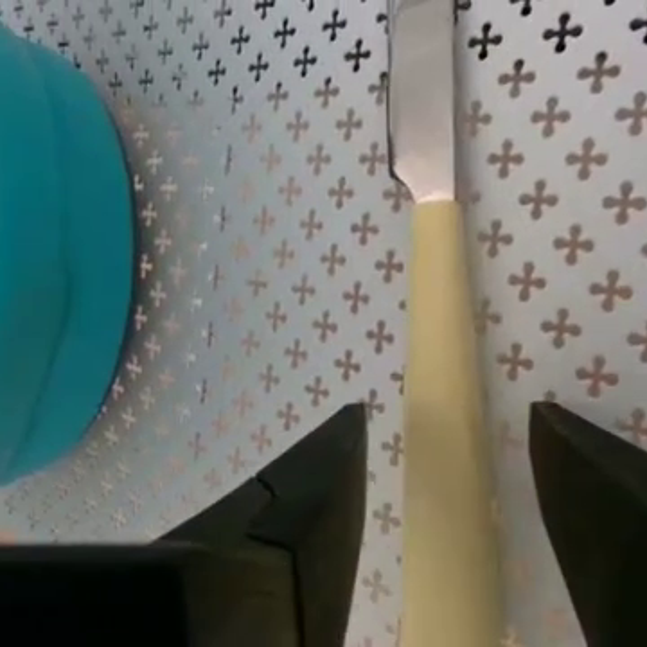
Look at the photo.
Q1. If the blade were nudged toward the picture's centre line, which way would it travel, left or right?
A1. left

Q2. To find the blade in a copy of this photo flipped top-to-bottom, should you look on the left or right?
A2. right

